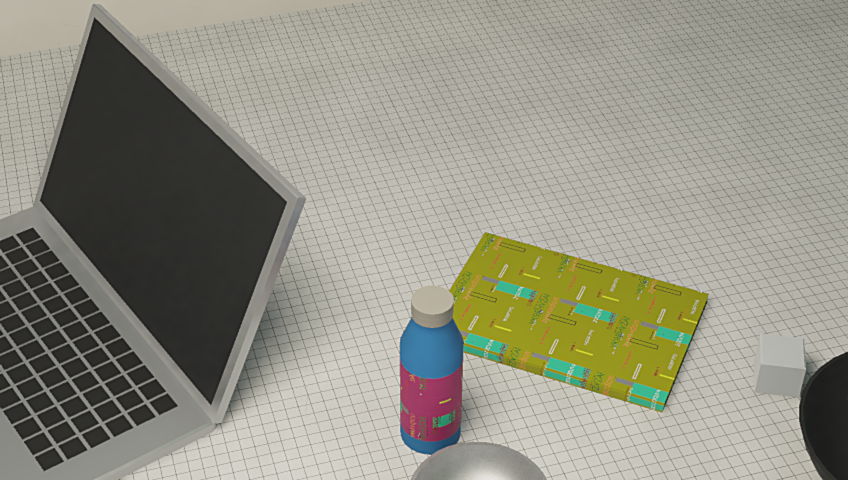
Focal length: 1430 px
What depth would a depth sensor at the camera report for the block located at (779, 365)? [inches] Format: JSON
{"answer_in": 43.6}
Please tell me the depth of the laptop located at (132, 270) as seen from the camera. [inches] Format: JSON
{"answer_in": 46.0}
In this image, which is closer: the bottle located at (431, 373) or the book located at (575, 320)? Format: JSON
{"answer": "bottle"}
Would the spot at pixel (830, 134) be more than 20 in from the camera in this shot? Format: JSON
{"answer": true}
